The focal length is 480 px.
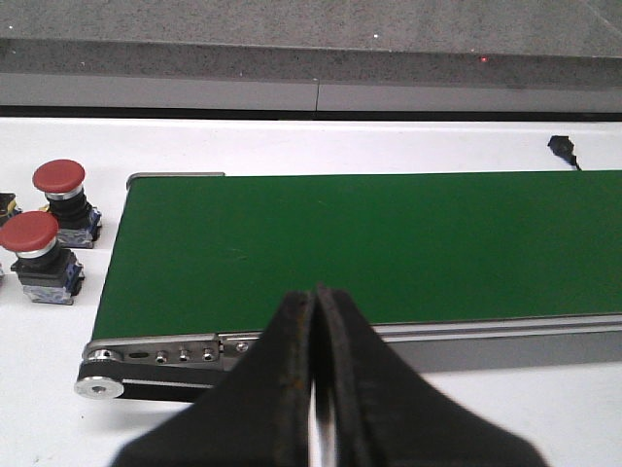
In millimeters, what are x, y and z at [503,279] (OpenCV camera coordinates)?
(139, 49, 348)

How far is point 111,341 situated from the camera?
11.46 inches

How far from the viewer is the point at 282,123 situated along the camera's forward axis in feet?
1.911

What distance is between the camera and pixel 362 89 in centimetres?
57.1

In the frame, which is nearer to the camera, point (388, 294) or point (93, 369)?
point (93, 369)

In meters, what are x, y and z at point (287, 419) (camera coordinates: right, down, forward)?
(-0.003, 0.028, 0.064)

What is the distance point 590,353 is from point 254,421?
0.406 metres

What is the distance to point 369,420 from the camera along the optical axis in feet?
0.210

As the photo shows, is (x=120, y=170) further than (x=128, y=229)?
Yes

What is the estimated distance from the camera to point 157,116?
573mm

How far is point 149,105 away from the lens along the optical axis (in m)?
0.566

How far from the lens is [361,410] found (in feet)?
0.221

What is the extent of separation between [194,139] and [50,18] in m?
0.197

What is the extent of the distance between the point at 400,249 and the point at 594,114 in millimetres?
435

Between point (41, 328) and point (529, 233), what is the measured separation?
0.387 m

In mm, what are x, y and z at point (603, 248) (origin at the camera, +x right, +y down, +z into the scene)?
(227, 29, 376)

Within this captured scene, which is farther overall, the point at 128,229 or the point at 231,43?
the point at 231,43

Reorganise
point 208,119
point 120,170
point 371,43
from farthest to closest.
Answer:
point 208,119, point 371,43, point 120,170

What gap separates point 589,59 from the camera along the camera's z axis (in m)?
0.554

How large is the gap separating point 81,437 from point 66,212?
6.88 inches

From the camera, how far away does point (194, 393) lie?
0.308 metres

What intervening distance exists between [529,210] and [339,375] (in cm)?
36.8

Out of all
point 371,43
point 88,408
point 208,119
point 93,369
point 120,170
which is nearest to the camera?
point 93,369
